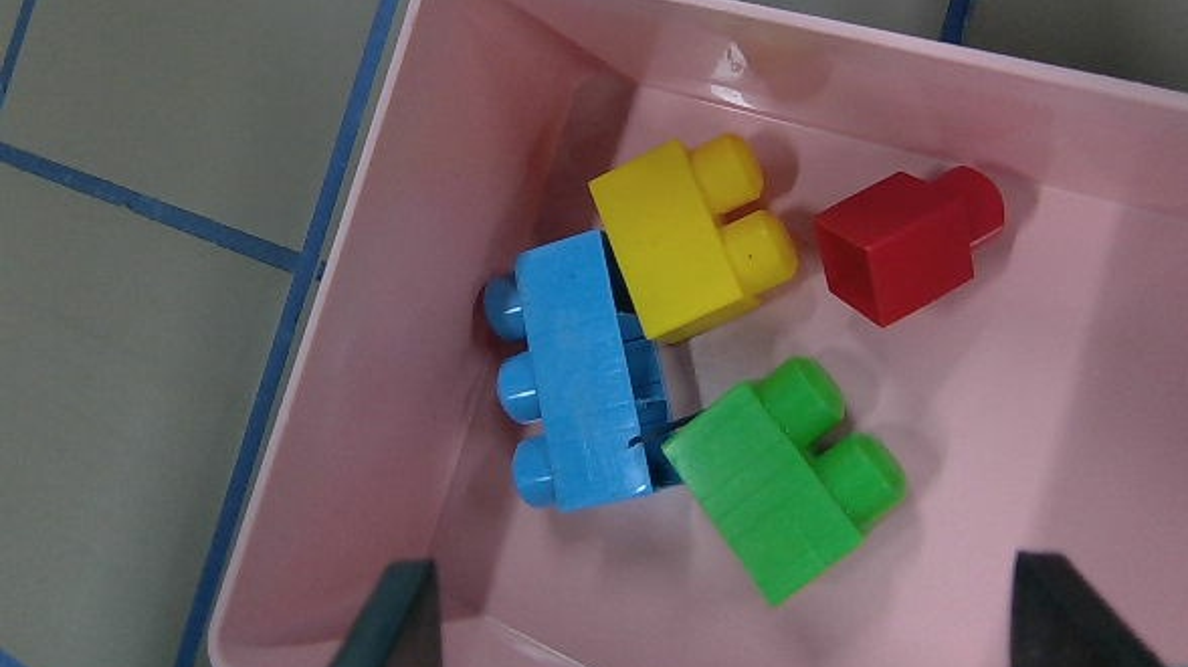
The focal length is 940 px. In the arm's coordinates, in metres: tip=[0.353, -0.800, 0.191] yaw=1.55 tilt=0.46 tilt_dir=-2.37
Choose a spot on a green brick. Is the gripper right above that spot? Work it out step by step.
Green brick: pixel (778, 486)
Where the gripper would land: (848, 507)
Offset right in the image ≈ -0.022 m
Offset up in the image ≈ 0.007 m
Image right, in the arm's axes = (cos(yaw), sin(yaw)) = (cos(1.55), sin(1.55)) = (0.021, 1.000)
Image up, in the arm's axes = (-sin(yaw), cos(yaw)) = (-1.000, 0.021)
Move = offset right × image right + offset up × image up = -0.022 × (0.021, 1.000) + 0.007 × (-1.000, 0.021) = (-0.007, -0.022) m
Goal = tip + move = (0.353, -0.800) + (-0.007, -0.022) = (0.346, -0.822) m
Distance to move = √((-0.007)² + (-0.022)²) = 0.023 m
Lined up (within 0.02 m)? 0.023 ≥ 0.02, so no
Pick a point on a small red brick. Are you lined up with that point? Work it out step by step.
Small red brick: pixel (906, 247)
Where the gripper would land: (848, 507)
Offset right in the image ≈ 0.025 m
Offset up in the image ≈ 0.079 m
Image right, in the arm's axes = (cos(yaw), sin(yaw)) = (cos(1.55), sin(1.55)) = (0.021, 1.000)
Image up, in the arm's axes = (-sin(yaw), cos(yaw)) = (-1.000, 0.021)
Move = offset right × image right + offset up × image up = 0.025 × (0.021, 1.000) + 0.079 × (-1.000, 0.021) = (-0.078, 0.027) m
Goal = tip + move = (0.353, -0.800) + (-0.078, 0.027) = (0.275, -0.773) m
Distance to move = √((-0.078)² + 0.027²) = 0.083 m
Lined up (within 0.02 m)? 0.083 ≥ 0.02, so no
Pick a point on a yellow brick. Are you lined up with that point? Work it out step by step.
Yellow brick: pixel (685, 239)
Where the gripper would land: (848, 507)
Offset right in the image ≈ -0.050 m
Offset up in the image ≈ 0.090 m
Image right, in the arm's axes = (cos(yaw), sin(yaw)) = (cos(1.55), sin(1.55)) = (0.021, 1.000)
Image up, in the arm's axes = (-sin(yaw), cos(yaw)) = (-1.000, 0.021)
Move = offset right × image right + offset up × image up = -0.050 × (0.021, 1.000) + 0.090 × (-1.000, 0.021) = (-0.091, -0.048) m
Goal = tip + move = (0.353, -0.800) + (-0.091, -0.048) = (0.262, -0.848) m
Distance to move = √((-0.091)² + (-0.048)²) = 0.103 m
Lined up (within 0.02 m)? 0.103 ≥ 0.02, so no
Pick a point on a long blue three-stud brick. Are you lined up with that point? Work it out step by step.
Long blue three-stud brick: pixel (582, 370)
Where the gripper would land: (848, 507)
Offset right in the image ≈ -0.090 m
Offset up in the image ≈ 0.047 m
Image right, in the arm's axes = (cos(yaw), sin(yaw)) = (cos(1.55), sin(1.55)) = (0.021, 1.000)
Image up, in the arm's axes = (-sin(yaw), cos(yaw)) = (-1.000, 0.021)
Move = offset right × image right + offset up × image up = -0.090 × (0.021, 1.000) + 0.047 × (-1.000, 0.021) = (-0.049, -0.089) m
Goal = tip + move = (0.353, -0.800) + (-0.049, -0.089) = (0.304, -0.889) m
Distance to move = √((-0.049)² + (-0.089)²) = 0.102 m
Lined up (within 0.02 m)? 0.102 ≥ 0.02, so no
